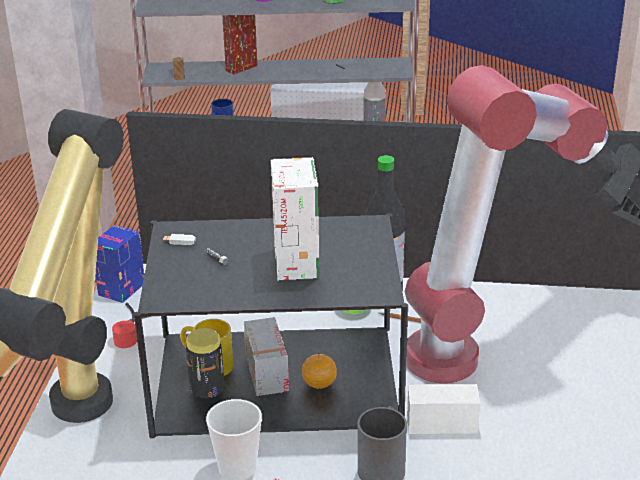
Input: Straight-line distance, the box at (119, 263) to the point at (525, 171)?
Output: 0.88 metres
Input: How far is the jar at (205, 363) to the mug at (378, 451)?
Output: 0.35 metres
Input: Compare the box at (119, 263) with the point at (381, 437): which one is closer to the camera?
Output: the point at (381, 437)
Input: How far is the point at (31, 81) to the point at (59, 372)?
Output: 1.92 metres
Input: Give an estimate of the distance between the point at (553, 127) and the point at (355, 246).
Output: 0.39 metres
